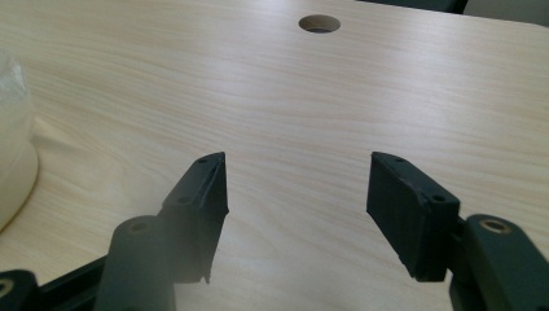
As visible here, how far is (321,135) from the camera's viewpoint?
0.21 meters

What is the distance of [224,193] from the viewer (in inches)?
3.97

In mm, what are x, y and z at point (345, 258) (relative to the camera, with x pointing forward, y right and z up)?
(155, 39, -57)

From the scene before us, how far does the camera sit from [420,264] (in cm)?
7.3

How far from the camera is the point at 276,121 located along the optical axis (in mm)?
224

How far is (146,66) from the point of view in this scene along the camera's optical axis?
0.28 meters

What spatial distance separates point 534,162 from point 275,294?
0.20 meters

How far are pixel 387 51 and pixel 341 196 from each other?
0.19 metres

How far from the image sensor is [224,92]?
9.80 inches

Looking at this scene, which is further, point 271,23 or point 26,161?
point 271,23

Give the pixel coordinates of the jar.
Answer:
[13,149]

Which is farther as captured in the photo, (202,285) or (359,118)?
(359,118)

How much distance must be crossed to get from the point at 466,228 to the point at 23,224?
22.6 cm

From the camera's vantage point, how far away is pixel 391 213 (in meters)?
0.09

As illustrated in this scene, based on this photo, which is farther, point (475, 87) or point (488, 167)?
point (475, 87)

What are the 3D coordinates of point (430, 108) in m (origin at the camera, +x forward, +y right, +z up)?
(0.230, 0.128, 0.039)

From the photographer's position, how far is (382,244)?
16.0 cm

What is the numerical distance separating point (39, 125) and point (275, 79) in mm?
199
